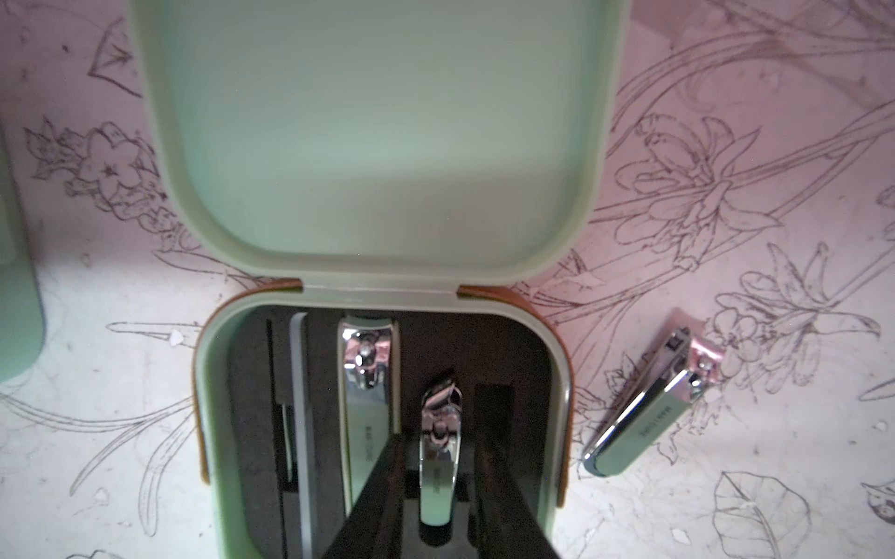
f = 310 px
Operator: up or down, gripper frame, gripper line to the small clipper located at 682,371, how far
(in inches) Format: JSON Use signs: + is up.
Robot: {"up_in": 0.8}
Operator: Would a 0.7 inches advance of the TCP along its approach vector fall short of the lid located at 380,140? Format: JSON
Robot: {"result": true}
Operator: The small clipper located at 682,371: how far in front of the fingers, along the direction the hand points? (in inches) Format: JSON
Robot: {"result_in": 0.4}
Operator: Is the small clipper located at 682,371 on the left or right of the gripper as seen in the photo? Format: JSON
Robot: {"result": "right"}
